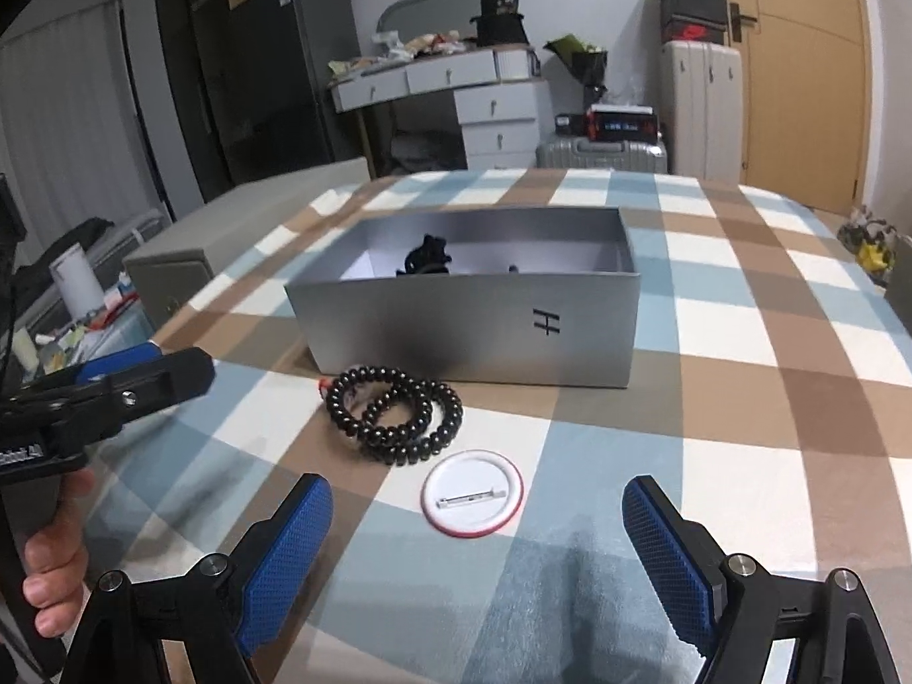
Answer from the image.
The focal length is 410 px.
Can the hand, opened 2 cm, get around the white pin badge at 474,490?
no
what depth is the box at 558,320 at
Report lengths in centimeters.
approximately 18.0 cm
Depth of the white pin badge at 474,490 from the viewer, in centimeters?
approximately 16.2 cm
